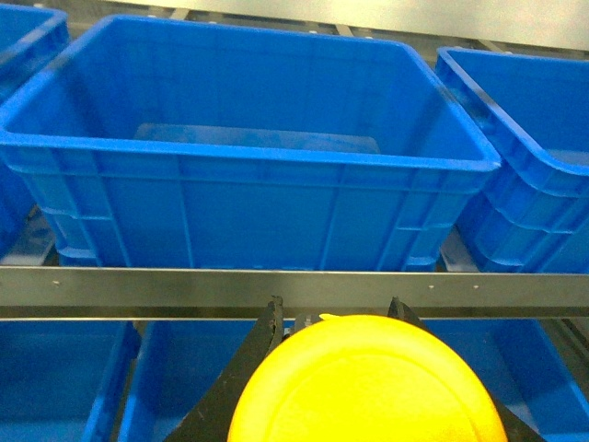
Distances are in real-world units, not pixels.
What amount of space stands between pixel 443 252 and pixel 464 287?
0.048m

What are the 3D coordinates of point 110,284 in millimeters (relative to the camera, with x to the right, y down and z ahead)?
(-198, 55, 378)

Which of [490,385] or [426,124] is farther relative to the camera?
[490,385]

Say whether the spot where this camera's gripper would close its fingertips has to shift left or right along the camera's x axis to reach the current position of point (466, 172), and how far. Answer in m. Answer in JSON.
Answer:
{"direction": "right", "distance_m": 0.130}

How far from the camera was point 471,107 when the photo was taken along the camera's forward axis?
0.456 m

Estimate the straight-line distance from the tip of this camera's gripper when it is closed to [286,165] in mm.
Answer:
210

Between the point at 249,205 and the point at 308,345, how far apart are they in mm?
265

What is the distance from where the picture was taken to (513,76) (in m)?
0.587

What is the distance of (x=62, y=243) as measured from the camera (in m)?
0.356

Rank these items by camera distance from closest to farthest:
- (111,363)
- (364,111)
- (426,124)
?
(426,124) < (364,111) < (111,363)

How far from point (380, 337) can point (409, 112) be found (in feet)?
1.640

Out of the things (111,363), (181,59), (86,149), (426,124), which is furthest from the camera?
(111,363)

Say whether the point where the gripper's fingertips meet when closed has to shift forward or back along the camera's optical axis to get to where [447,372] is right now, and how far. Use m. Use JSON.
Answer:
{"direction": "back", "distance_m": 0.037}

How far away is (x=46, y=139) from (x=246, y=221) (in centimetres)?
16.5

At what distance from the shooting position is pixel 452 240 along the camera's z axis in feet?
1.537

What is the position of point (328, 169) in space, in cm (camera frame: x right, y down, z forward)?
(2.0, -5.0, 30.2)

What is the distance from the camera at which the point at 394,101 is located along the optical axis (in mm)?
563

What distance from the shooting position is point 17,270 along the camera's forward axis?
0.358m

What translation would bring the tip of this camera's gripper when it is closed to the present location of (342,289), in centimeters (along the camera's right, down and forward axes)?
(3.4, 4.2, 31.0)

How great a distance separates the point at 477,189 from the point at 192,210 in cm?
25.5

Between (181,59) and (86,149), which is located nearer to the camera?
(86,149)

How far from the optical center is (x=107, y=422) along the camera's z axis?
0.665 metres

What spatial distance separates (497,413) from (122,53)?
0.595m

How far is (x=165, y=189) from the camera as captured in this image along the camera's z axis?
0.305 m

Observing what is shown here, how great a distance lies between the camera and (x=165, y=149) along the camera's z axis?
27.2 cm

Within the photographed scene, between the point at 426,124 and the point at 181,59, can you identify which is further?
the point at 181,59

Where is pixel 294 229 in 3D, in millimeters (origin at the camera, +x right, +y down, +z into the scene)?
(-9, -1, 351)
